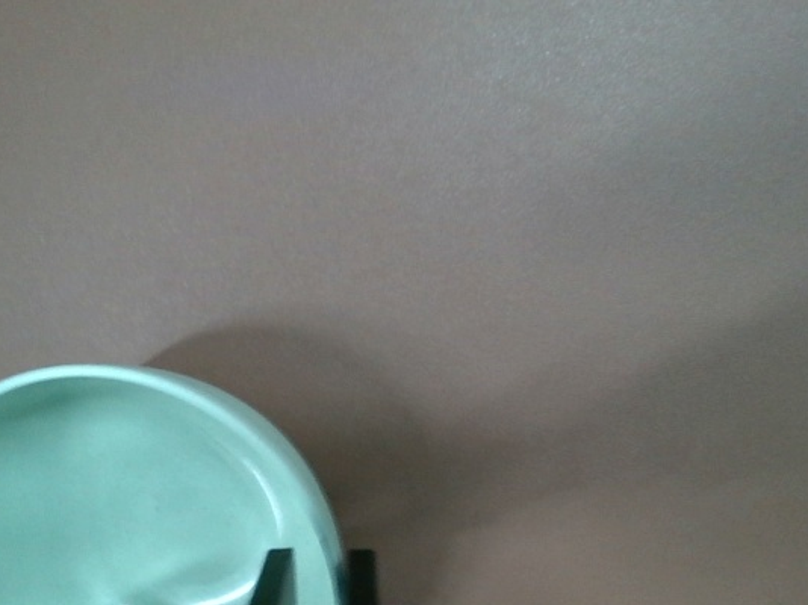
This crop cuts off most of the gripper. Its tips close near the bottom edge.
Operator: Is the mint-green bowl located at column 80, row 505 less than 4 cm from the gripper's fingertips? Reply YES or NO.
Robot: NO
